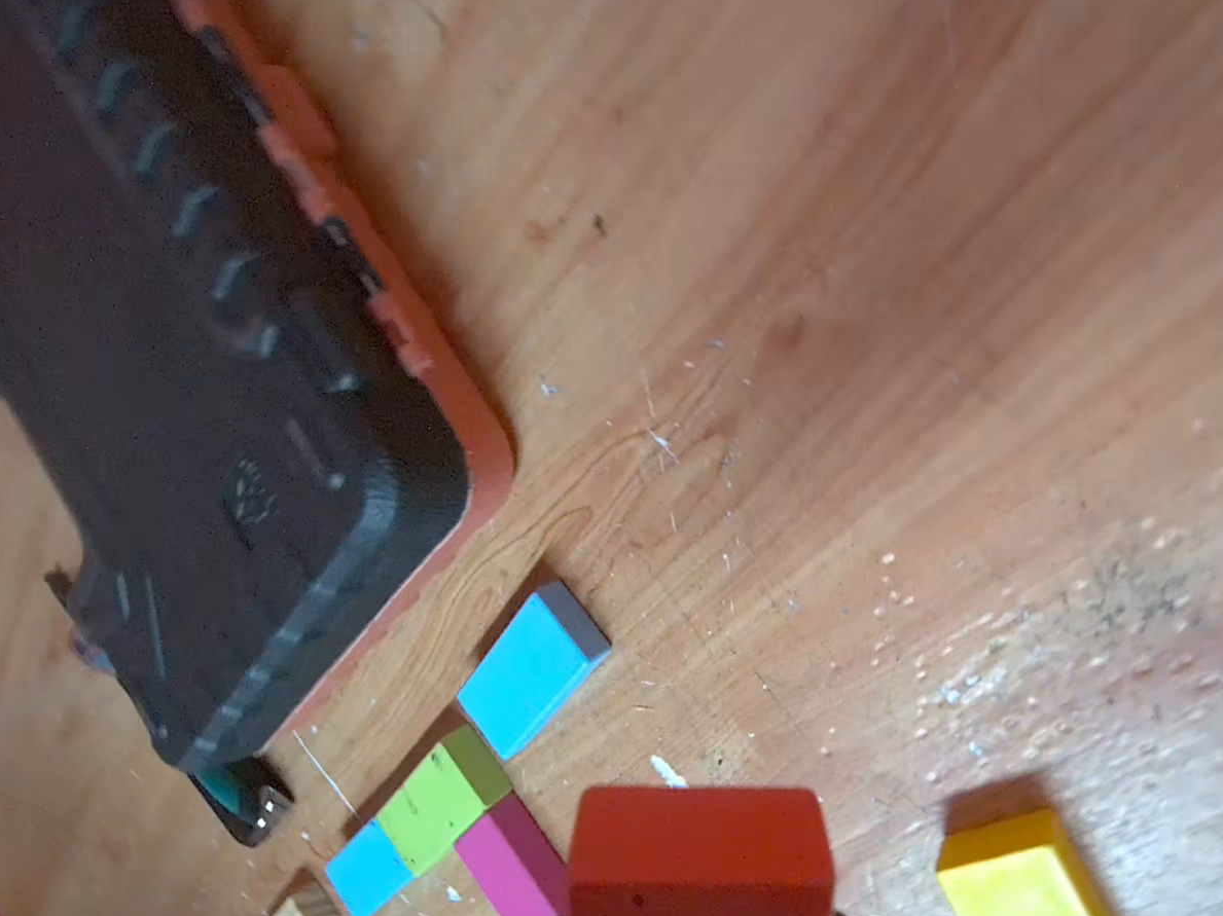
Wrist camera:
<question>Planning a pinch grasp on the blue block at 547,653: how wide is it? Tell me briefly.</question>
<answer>Best guess: 1.2 in.</answer>
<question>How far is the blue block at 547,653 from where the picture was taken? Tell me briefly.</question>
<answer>Depth: 8.8 in.</answer>
